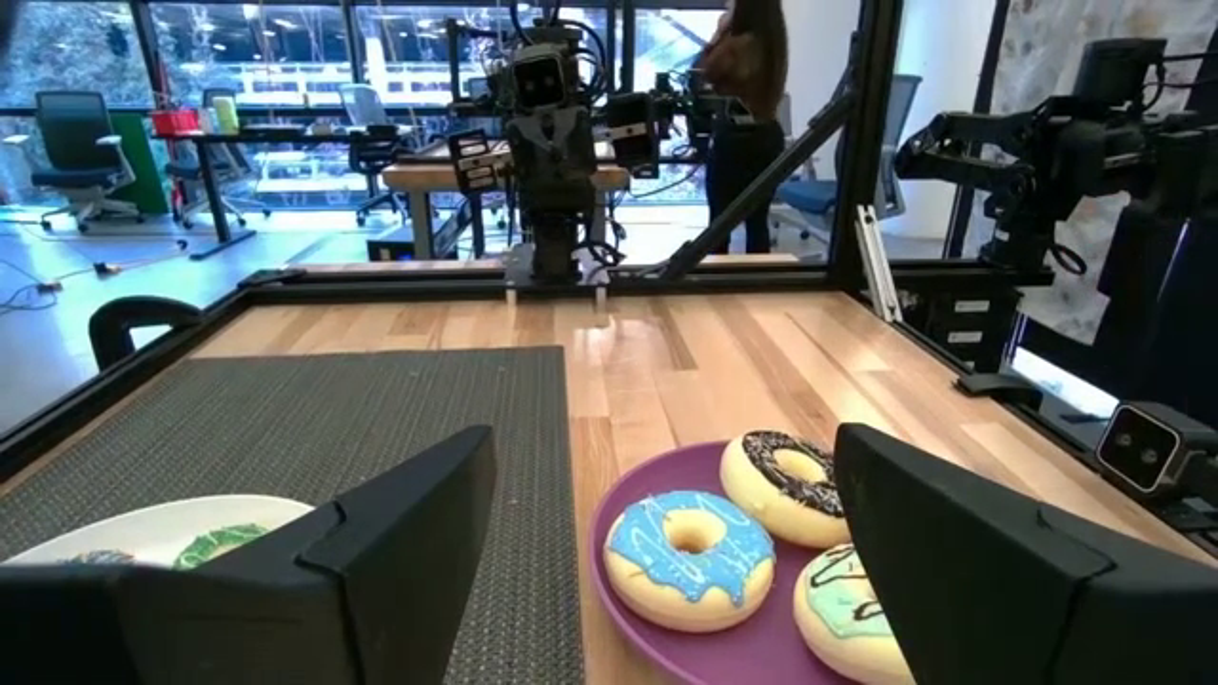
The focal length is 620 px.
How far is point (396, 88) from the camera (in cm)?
388.8
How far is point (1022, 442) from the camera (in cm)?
44.4
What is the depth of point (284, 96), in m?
3.83
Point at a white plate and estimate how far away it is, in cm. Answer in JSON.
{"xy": [155, 531], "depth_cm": 32.5}
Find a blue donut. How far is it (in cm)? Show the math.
Location: (720, 567)
Edges: (637, 503), (746, 579)
Apparent span = √((746 - 637)² + (579 - 503)²) = 133 px
True span ≈ 6.5 cm
Distance from the camera = focal length × true span / apparent span = 620 × 6.5 / 133 = 30.3 cm
